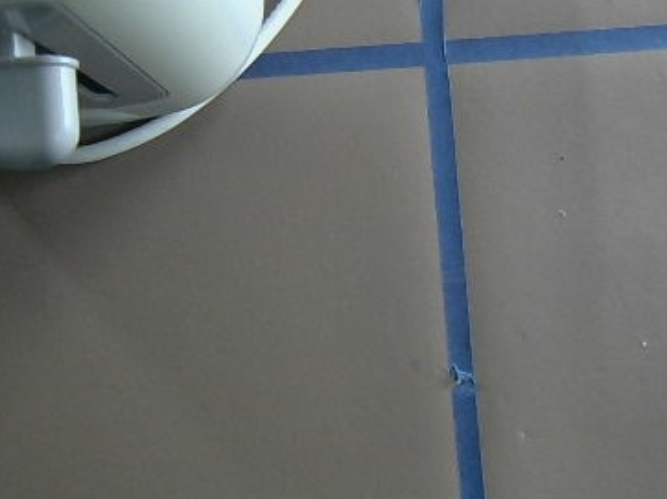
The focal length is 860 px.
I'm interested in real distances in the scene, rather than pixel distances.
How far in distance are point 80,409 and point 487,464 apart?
0.166 m

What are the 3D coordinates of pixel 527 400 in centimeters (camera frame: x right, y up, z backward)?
(7.9, -6.2, -34.3)

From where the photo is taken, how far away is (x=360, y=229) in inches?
13.81

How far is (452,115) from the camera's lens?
35.0cm

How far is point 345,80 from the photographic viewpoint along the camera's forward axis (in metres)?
0.353

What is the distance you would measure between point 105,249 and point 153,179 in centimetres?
3.4

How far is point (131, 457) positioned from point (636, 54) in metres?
0.263

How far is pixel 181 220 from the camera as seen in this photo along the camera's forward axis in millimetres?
356

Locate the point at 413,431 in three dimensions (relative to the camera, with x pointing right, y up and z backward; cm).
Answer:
(3.2, -7.5, -34.6)

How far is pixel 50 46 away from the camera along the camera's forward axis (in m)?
0.234

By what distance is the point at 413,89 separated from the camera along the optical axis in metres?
0.351

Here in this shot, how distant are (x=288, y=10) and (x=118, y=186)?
0.320 ft

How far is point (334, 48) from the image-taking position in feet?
1.165

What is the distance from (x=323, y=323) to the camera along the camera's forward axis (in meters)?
0.350

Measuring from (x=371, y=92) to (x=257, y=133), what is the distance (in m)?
0.049

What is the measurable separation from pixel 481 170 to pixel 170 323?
5.53 inches

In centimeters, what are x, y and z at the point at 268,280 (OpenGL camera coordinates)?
(-2.6, -1.3, -35.2)

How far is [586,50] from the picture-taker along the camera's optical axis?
1.139 ft
